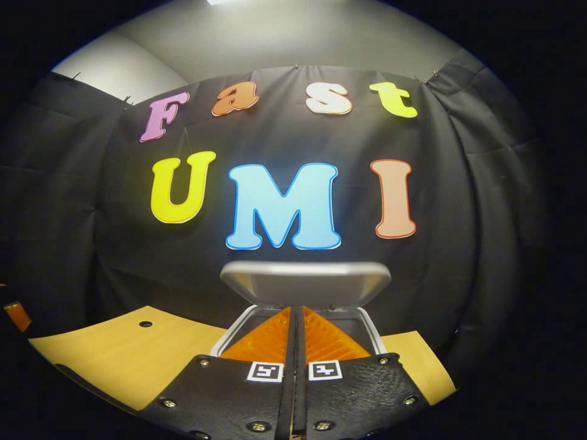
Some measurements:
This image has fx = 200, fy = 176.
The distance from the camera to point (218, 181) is 60.8 cm.
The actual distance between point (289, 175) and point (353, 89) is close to 54.9 cm.
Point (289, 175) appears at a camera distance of 59.4 cm.
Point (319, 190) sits 57.8 cm from the camera.
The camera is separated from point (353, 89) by 62.5 cm.
